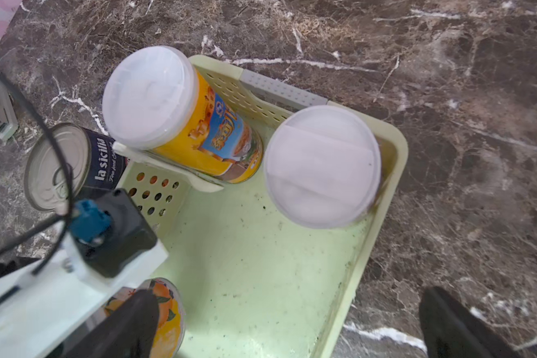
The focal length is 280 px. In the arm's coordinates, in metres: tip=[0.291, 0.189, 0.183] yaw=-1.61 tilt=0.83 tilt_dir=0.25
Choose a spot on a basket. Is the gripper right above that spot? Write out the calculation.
Basket: pixel (265, 276)
Spot straight below the gripper: (340, 270)
Gap right in the image ~ -0.073 m
Gap up in the image ~ -0.008 m
Image right, in the arm's axes = (cos(yaw), sin(yaw)) = (cos(-1.61), sin(-1.61)) = (-0.039, -0.999)
Image up, in the arm's axes = (-sin(yaw), cos(yaw)) = (0.999, -0.039)
Move = gap right * image right + gap up * image up = -0.073 * (-0.039, -0.999) + (-0.008) * (0.999, -0.039) = (-0.005, 0.073) m
Goal = tip + move = (0.291, 0.189) + (-0.005, 0.073) = (0.286, 0.262) m
Length of the move = sqrt((-0.005)**2 + 0.073**2) = 0.073 m
Lined up (within 0.02 m)? 0.073 >= 0.02, so no
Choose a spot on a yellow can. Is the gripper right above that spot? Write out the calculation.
Yellow can: pixel (166, 114)
Spot straight below the gripper: (340, 270)
Gap right in the image ~ -0.084 m
Gap up in the image ~ 0.088 m
Image right, in the arm's axes = (cos(yaw), sin(yaw)) = (cos(-1.61), sin(-1.61)) = (-0.039, -0.999)
Image up, in the arm's axes = (-sin(yaw), cos(yaw)) = (0.999, -0.039)
Move = gap right * image right + gap up * image up = -0.084 * (-0.039, -0.999) + 0.088 * (0.999, -0.039) = (0.091, 0.080) m
Goal = tip + move = (0.291, 0.189) + (0.091, 0.080) = (0.382, 0.269) m
Length of the move = sqrt(0.091**2 + 0.080**2) = 0.121 m
Lined up (within 0.02 m)? 0.121 >= 0.02, so no
